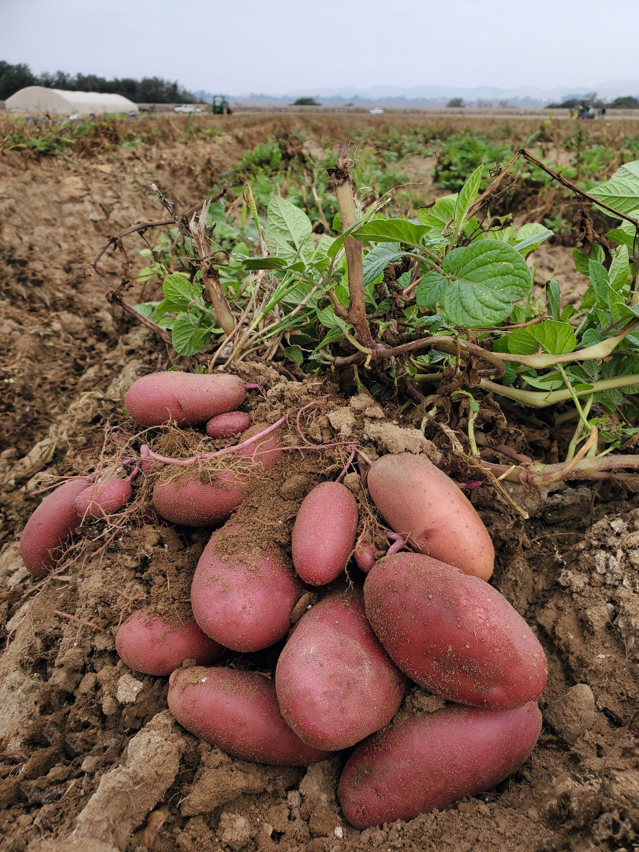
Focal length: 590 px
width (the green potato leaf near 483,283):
7 cm
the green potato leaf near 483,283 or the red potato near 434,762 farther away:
the green potato leaf
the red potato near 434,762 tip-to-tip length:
13 cm
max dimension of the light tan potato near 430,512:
11 cm
